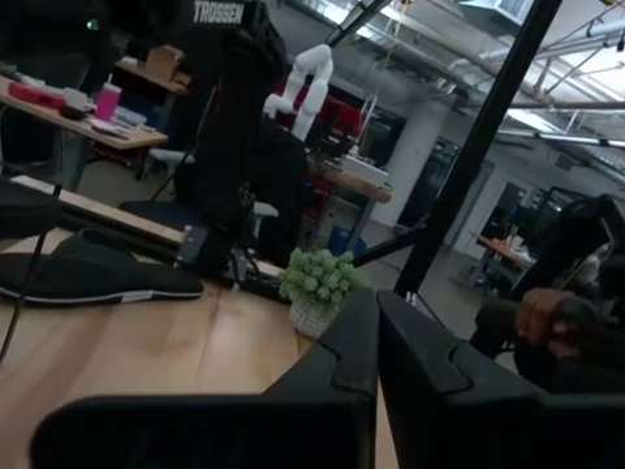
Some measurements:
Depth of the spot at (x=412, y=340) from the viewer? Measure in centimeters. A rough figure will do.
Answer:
I'd estimate 7 centimeters.
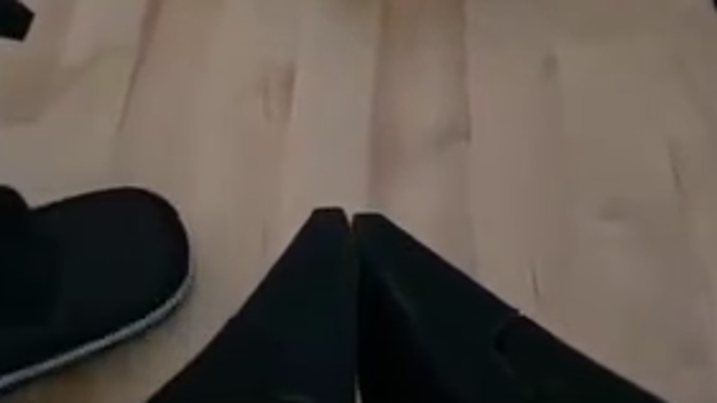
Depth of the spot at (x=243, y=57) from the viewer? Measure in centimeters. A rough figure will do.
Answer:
I'd estimate 46 centimeters.
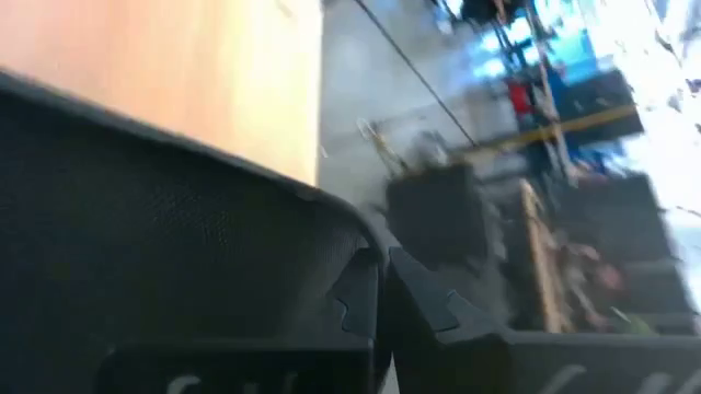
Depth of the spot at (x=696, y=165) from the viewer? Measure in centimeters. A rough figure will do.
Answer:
I'd estimate 278 centimeters.
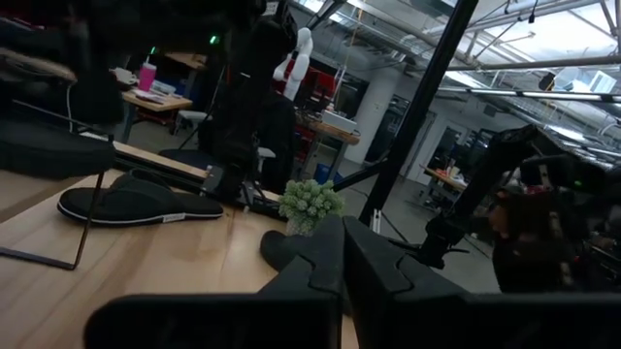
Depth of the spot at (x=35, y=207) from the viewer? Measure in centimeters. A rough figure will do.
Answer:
I'd estimate 47 centimeters.
